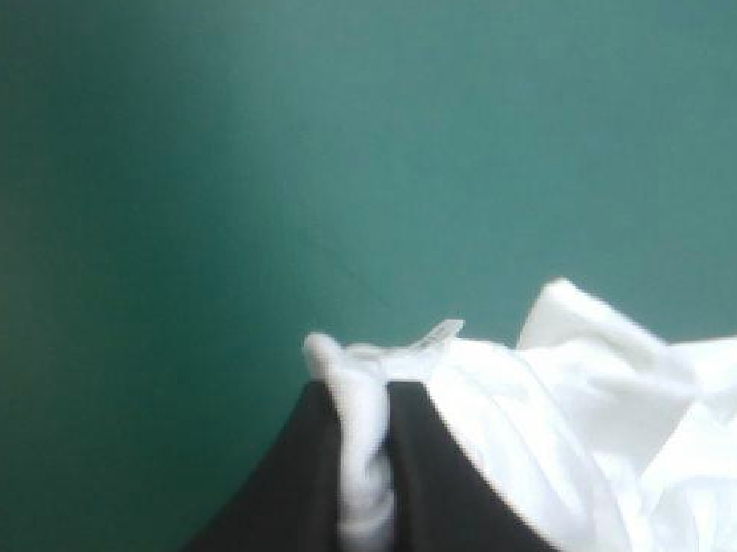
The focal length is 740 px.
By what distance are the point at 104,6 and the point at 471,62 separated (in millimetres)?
258

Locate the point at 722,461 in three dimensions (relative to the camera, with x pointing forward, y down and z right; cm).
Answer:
(33.3, 8.1, 15.5)

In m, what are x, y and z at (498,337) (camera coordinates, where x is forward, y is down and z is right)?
(0.434, 0.036, 0.075)

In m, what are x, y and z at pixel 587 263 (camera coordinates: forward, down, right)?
(0.445, -0.007, 0.130)

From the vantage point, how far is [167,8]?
1.674 ft

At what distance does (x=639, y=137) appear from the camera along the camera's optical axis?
46.7 centimetres

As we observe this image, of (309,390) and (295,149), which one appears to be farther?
(295,149)

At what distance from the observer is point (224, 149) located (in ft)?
1.568

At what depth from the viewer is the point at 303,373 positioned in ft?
1.425

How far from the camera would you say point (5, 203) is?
0.474 meters

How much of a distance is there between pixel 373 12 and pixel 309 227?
0.529 feet

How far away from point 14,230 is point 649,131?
1.324ft

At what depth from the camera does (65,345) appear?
0.446 metres

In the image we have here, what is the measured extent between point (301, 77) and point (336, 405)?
41.5cm

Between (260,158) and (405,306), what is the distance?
0.441 feet

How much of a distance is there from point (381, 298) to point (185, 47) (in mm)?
222

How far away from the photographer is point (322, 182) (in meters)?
0.469

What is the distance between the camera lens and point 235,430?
0.427 meters

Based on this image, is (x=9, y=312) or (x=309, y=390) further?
(x=9, y=312)

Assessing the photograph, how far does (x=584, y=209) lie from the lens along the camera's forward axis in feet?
1.493
